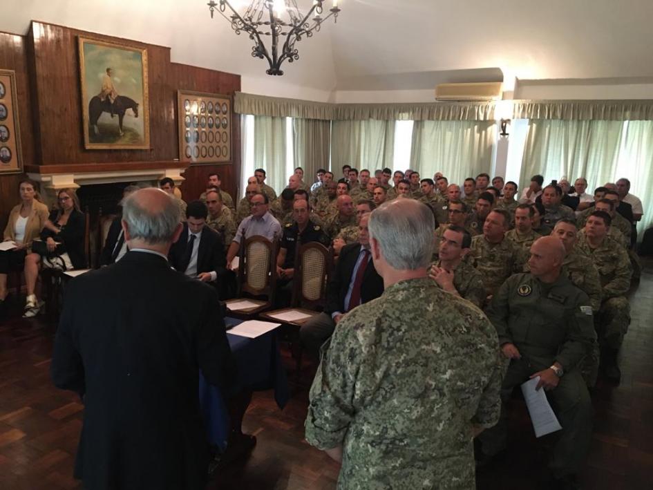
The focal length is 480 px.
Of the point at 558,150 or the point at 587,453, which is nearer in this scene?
the point at 587,453

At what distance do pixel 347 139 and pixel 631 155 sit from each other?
5.40 metres

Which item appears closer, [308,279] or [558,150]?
[308,279]

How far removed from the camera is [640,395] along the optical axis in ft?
11.2

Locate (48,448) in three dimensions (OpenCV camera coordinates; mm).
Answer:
(-1524, 1118, 2645)

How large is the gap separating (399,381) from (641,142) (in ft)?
29.1

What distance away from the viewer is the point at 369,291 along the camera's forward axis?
10.2 feet

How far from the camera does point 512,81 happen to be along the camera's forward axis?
27.6 ft

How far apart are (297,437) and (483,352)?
6.29 feet

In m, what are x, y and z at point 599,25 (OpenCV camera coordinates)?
(3.95, -3.18, 6.98)

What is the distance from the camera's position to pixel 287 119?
9758 millimetres

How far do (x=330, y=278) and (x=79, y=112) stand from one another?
4502 millimetres

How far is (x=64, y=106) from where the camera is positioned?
5.85 m

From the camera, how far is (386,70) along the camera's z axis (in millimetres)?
9461

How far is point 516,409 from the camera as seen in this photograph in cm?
328

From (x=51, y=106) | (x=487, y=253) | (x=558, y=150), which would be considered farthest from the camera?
(x=558, y=150)

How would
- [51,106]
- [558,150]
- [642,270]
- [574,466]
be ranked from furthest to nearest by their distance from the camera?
[558,150]
[642,270]
[51,106]
[574,466]

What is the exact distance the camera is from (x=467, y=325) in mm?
1168

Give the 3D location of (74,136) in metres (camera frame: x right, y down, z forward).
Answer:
(-3.15, -1.36, 6.04)

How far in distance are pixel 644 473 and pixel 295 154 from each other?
330 inches

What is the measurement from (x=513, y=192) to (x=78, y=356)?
653 cm

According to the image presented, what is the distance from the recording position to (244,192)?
8.97m
